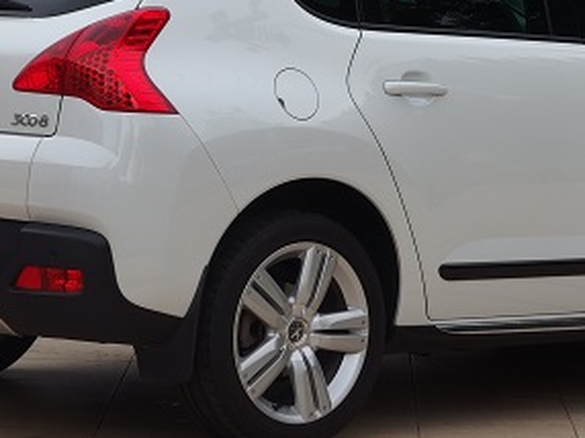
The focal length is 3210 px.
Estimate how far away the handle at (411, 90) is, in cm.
880.4
